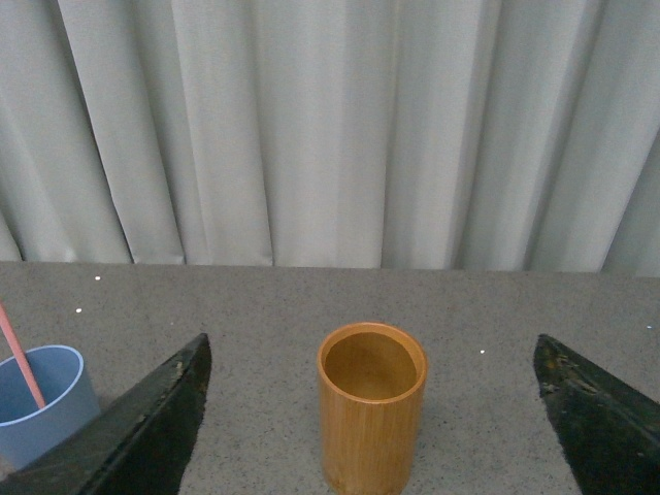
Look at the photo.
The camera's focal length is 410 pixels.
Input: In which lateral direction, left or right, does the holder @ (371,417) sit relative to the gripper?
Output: right
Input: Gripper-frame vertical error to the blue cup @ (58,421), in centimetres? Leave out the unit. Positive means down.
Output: 19.6
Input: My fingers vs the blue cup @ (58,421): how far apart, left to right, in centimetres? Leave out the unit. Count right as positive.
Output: -21.5
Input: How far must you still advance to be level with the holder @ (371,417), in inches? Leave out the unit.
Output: 4.4
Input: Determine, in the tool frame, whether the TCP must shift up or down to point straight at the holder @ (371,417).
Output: down
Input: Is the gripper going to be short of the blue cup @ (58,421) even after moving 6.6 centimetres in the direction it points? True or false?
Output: true
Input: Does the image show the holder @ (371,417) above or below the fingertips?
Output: below
